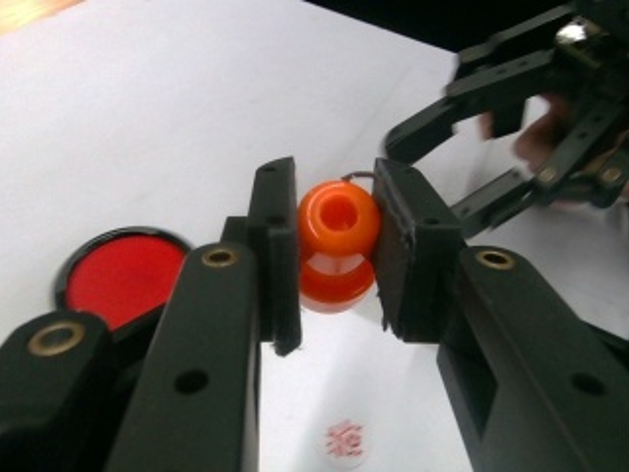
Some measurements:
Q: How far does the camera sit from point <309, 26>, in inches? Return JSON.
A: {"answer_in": 16.9}
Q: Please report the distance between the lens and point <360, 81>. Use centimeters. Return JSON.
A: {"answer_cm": 37.4}
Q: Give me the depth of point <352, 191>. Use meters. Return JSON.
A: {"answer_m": 0.104}
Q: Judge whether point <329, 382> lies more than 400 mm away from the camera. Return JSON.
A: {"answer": false}
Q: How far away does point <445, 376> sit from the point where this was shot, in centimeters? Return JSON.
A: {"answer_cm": 8.4}
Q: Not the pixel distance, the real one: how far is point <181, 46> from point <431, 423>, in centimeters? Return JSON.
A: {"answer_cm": 34.8}
